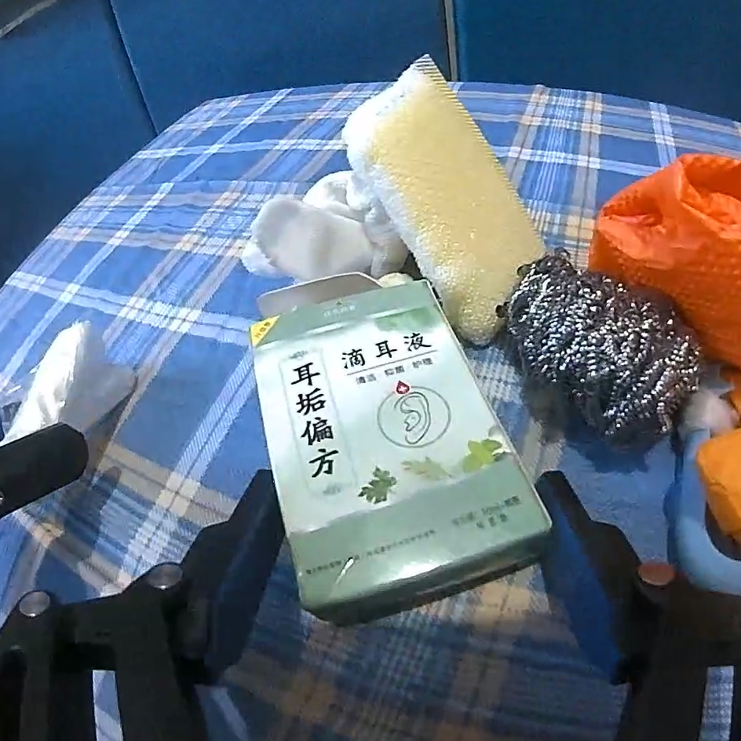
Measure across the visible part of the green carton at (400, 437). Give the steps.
Real size ≈ 5.4 cm
Opposite edges: (272, 469), (494, 415)
Apparent size = √((494 - 272)² + (469 - 415)²) = 228 px
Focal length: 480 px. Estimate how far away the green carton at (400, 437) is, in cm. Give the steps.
Distance from the camera = focal length · real size / apparent size = 480 · 5.4 / 228 = 11.4 cm
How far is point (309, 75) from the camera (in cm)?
47.8
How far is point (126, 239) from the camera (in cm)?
24.5
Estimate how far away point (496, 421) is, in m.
0.114
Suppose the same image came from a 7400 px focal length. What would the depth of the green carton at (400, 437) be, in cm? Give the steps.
Distance from the camera = focal length · real size / apparent size = 7400 · 5.4 / 228 = 175.3 cm
